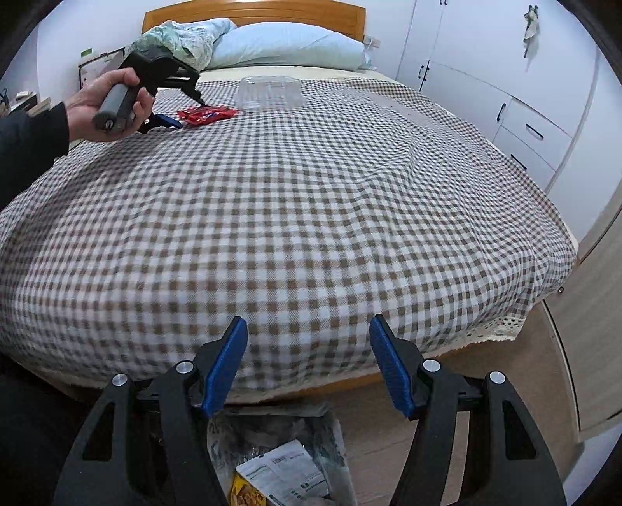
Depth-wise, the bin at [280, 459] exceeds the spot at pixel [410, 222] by 9.2cm.
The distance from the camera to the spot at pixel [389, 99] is 60.1cm.
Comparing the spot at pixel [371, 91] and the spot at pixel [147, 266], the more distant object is the spot at pixel [371, 91].
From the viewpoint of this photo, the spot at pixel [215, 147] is 24.9cm away.
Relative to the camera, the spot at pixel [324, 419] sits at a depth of 34.2cm.
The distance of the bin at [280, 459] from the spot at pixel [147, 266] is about 37.4cm.
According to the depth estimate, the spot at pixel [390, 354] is 8.9cm from the camera.
